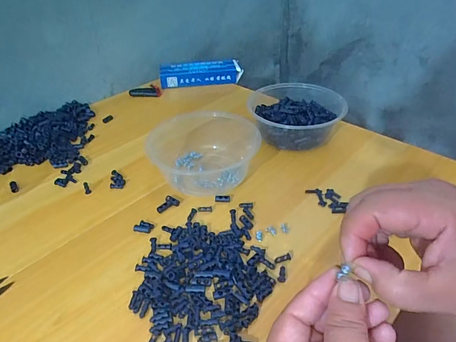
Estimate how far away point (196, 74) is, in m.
0.666
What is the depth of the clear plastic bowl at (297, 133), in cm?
51.6
